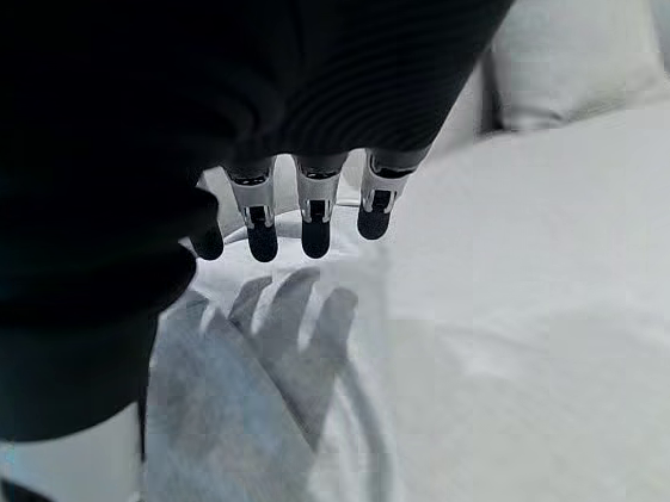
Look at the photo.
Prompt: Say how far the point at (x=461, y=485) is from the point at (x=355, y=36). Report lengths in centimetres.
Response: Approx. 16.3 cm

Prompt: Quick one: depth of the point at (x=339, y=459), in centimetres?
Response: Approx. 14.5 cm

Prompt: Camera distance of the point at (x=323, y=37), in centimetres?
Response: Approx. 6.4 cm

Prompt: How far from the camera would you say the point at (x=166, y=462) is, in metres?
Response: Approx. 0.132 m

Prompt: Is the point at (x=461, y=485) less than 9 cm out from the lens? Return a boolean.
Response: False

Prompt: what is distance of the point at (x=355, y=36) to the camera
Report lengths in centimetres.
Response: Approx. 6.7 cm

